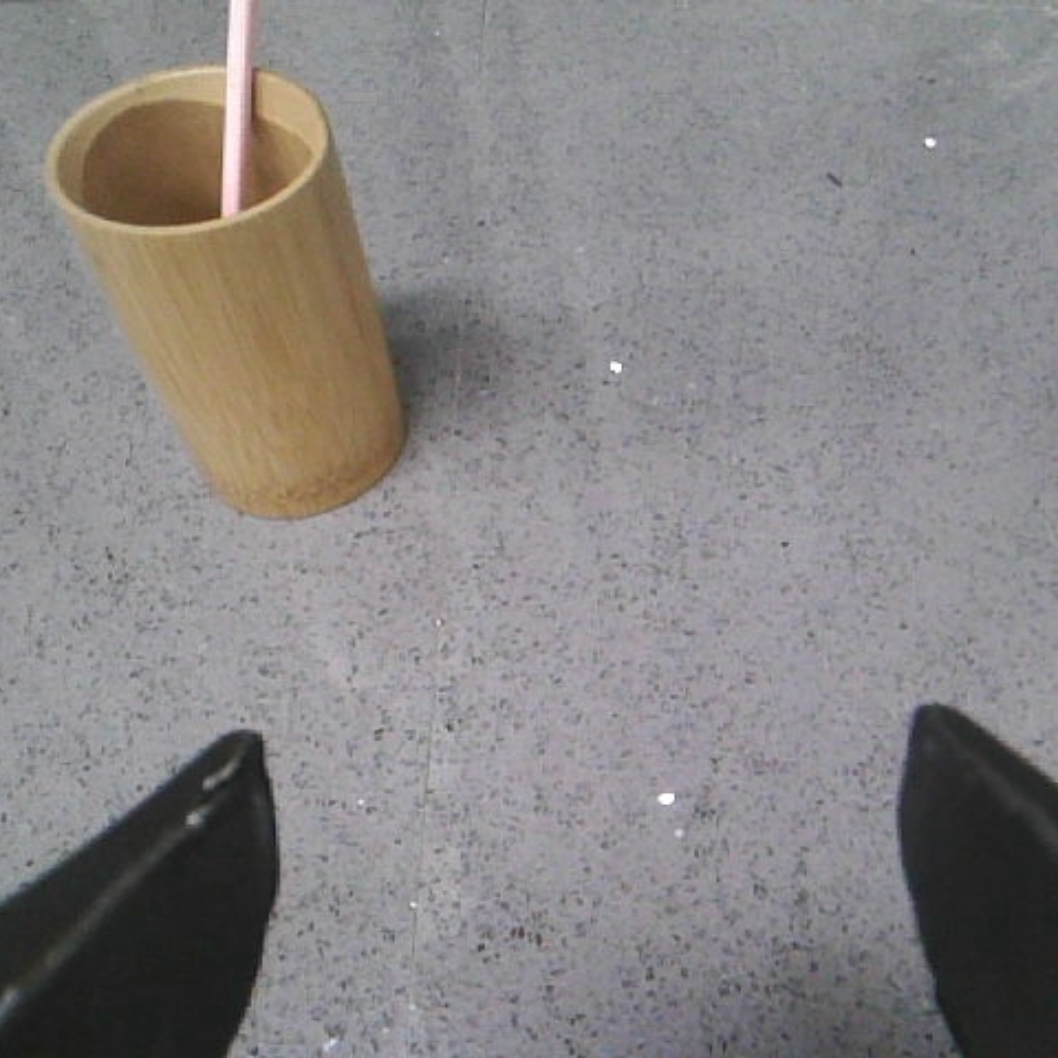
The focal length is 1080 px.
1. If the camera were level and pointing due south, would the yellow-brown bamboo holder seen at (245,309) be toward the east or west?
east
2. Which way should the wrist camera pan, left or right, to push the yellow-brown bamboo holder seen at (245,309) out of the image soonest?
right
